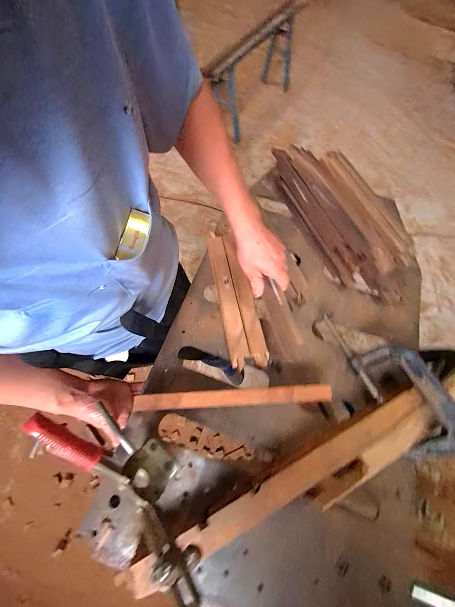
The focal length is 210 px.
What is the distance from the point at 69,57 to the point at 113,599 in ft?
6.236

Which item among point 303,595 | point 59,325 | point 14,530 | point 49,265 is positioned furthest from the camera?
point 14,530

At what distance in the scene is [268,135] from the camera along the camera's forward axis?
6.263ft

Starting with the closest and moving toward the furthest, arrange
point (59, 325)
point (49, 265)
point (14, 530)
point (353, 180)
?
point (49, 265), point (59, 325), point (353, 180), point (14, 530)

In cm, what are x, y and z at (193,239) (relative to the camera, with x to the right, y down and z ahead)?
(-24.3, -46.0, 152.1)

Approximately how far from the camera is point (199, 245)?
59.70 inches

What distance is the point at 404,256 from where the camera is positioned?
452mm

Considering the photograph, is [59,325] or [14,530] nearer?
[59,325]

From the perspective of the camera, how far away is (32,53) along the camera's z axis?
108 millimetres

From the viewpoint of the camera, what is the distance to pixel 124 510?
351 mm

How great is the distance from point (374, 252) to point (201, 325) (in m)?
0.376

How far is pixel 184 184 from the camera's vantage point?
5.460 ft

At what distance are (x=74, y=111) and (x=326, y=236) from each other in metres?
0.473

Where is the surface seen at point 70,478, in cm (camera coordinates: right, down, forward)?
(-77.0, 85.8, 104.0)

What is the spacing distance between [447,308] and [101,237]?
183.5cm

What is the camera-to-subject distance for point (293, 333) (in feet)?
1.230

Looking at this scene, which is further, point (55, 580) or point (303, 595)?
point (55, 580)

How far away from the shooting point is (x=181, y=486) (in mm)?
365

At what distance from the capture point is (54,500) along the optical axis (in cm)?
101.8

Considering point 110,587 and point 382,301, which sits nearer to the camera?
point 382,301

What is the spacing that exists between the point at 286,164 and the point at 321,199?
14.9cm

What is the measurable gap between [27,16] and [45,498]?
63.07 inches

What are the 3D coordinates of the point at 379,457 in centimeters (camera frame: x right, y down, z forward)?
(25.6, 25.9, 35.7)
